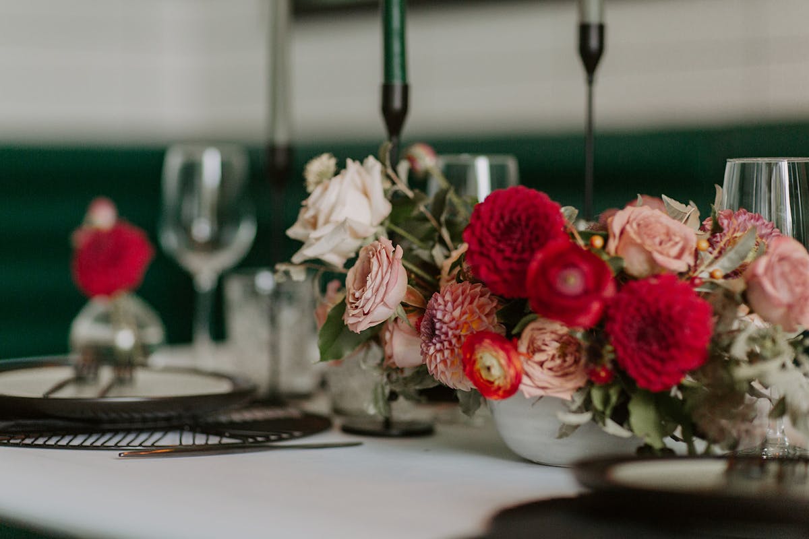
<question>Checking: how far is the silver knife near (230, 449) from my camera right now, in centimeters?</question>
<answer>around 113.8 centimeters</answer>
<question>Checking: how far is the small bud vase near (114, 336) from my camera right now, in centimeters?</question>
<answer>around 157.2 centimeters</answer>
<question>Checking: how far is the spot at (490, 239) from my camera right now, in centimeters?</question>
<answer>around 103.0 centimeters</answer>
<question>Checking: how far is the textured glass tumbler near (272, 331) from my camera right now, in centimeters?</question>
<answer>around 143.6 centimeters</answer>
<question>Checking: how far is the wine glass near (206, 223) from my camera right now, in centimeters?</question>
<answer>around 168.9 centimeters</answer>
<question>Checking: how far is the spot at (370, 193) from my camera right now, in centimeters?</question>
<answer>around 115.6 centimeters</answer>
